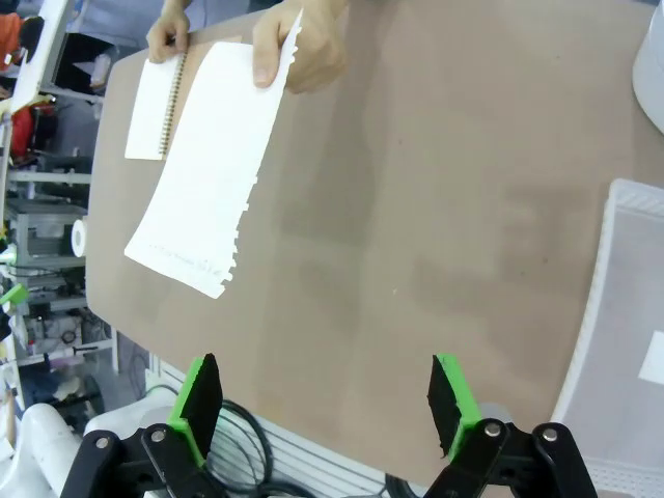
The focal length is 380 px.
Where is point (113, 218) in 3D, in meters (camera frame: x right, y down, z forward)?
(-0.454, -0.083, 0.690)

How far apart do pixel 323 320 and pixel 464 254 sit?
18.4cm

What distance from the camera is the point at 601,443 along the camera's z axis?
287 millimetres

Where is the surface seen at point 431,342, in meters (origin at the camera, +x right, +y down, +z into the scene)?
(0.105, 0.090, 0.385)

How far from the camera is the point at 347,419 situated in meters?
0.44

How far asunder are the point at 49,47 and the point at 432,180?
67.45 inches

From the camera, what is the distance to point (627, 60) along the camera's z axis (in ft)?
0.84

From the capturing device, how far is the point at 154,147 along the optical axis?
1.977 feet

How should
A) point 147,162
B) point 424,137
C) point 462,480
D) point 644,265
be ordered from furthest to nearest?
1. point 147,162
2. point 424,137
3. point 644,265
4. point 462,480

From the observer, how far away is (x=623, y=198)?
22.8 cm

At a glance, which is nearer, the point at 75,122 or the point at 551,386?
the point at 551,386

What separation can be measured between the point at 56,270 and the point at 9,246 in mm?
360

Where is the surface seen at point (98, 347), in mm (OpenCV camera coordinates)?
(-1727, 654, 2353)

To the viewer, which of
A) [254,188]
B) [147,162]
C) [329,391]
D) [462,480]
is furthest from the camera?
[147,162]

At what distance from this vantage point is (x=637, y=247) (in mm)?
271

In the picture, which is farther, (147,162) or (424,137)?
(147,162)

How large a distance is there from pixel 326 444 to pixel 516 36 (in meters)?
0.54

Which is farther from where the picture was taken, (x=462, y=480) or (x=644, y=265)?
(x=644, y=265)

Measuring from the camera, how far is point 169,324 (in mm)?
605

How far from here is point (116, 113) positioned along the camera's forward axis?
0.68m

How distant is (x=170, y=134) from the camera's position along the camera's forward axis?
0.58 m

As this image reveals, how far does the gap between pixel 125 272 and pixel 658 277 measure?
83.3 cm

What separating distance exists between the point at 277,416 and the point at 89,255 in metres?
0.61
